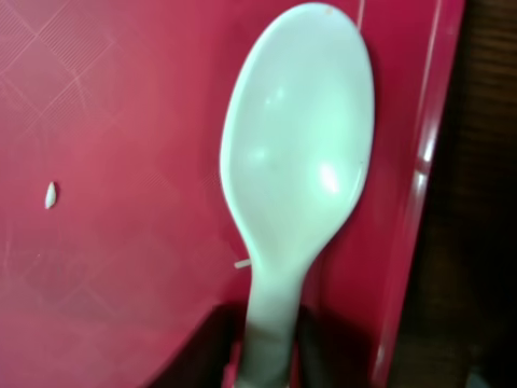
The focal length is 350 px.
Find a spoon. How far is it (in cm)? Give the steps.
Pixel: (296, 143)
Opposite edges: (222, 186), (352, 207)
Size in the image = √((352 − 222)² + (207 − 186)²) = 132 px
Actual size ≈ 3.1 cm
Depth = focal length × actual size ÷ size in the image = 350 × 3.1 ÷ 132 = 8.2 cm
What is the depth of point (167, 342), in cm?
9.8
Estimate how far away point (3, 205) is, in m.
0.090
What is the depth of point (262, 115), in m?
0.079
